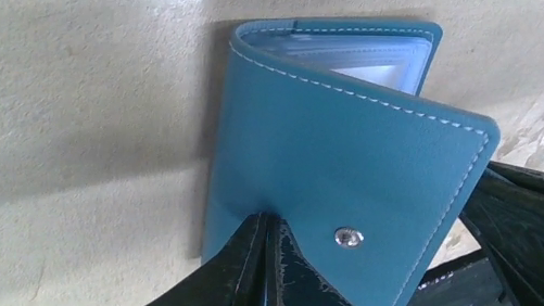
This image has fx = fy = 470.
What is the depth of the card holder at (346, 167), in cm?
13.5
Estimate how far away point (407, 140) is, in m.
0.12
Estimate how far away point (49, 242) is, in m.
0.15
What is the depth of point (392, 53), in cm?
15.9
